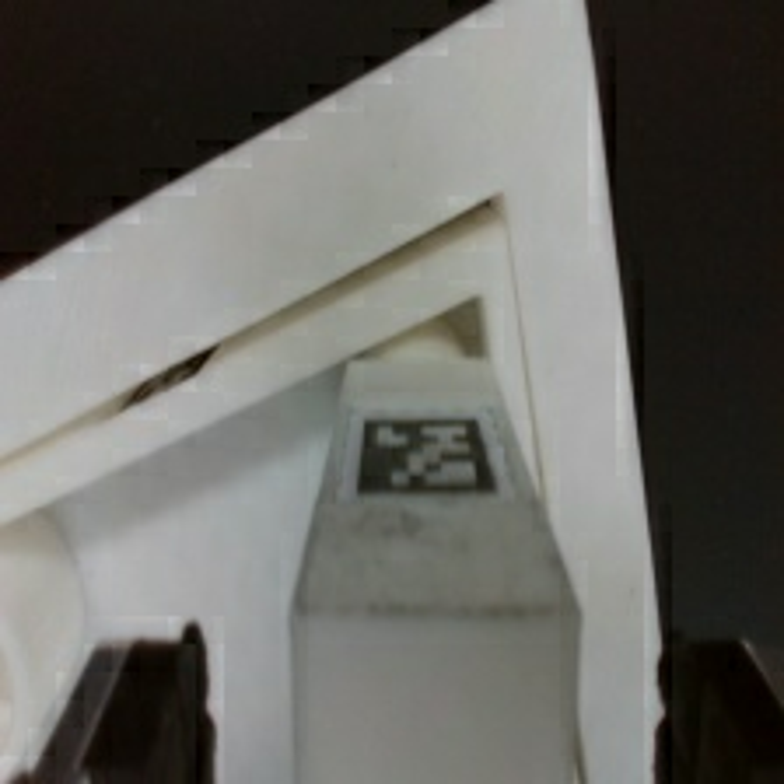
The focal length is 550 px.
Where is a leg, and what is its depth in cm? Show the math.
Position in the image: (432, 561)
Endpoints: (306, 563), (558, 563)
Apparent size = 558 − 306 = 252 px
Physical size ≈ 3.0 cm
Depth = focal length × physical size / apparent size = 550 × 3.0 / 252 = 6.5 cm
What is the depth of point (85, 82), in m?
0.14
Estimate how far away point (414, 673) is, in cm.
6.0
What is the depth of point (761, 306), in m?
0.14
